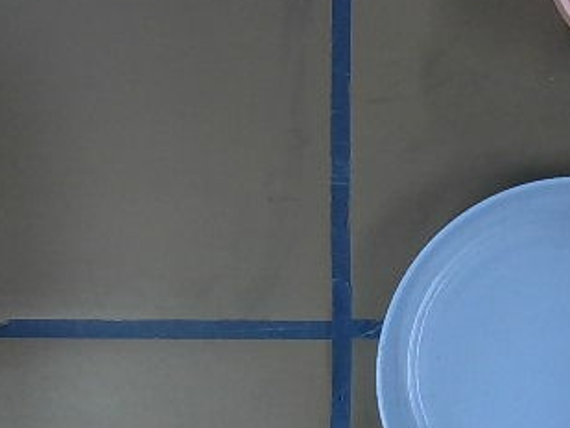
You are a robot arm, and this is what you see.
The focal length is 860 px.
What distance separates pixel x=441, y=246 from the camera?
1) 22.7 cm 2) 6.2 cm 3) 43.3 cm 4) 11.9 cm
3
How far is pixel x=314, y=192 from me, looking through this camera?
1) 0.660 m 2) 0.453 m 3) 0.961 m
2
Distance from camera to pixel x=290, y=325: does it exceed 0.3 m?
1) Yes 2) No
1
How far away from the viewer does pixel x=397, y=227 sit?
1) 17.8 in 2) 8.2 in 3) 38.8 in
1
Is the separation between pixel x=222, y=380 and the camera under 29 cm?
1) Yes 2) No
2
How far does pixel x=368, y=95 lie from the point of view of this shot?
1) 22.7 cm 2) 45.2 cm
2
